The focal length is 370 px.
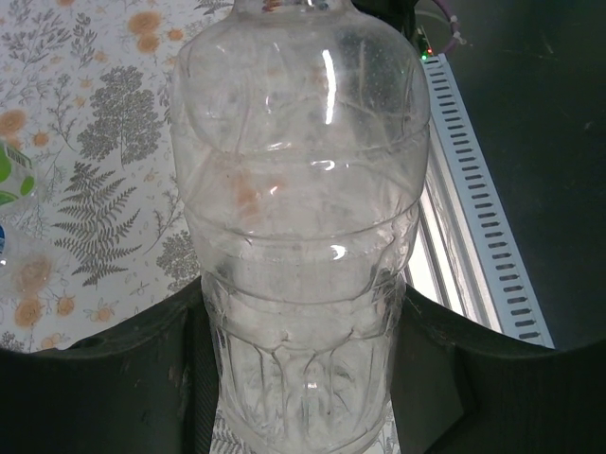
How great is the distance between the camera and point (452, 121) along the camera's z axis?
1.387 feet

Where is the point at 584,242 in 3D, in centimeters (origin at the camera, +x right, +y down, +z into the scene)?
(28.2, 1.5, 36.3)

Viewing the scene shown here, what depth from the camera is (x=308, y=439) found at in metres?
0.11

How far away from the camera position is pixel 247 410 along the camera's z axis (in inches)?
4.31

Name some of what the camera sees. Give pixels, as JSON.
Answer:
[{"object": "plain bottle", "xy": [303, 218]}]

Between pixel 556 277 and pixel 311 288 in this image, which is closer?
pixel 311 288

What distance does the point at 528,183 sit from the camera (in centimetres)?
38.9

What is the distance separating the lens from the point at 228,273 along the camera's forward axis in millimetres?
88

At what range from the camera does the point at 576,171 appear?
15.36 inches

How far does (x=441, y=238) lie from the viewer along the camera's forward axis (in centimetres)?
37.5

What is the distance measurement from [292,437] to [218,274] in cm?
5.4

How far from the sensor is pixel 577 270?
353 millimetres

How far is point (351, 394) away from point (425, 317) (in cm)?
3.1

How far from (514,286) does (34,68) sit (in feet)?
2.12

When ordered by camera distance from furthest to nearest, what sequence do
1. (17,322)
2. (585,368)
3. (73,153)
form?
(73,153), (17,322), (585,368)

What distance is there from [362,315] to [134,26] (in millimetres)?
579

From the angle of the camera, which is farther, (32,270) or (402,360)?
(32,270)

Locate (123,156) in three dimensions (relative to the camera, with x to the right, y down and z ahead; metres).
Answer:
(-0.209, -0.085, 0.438)
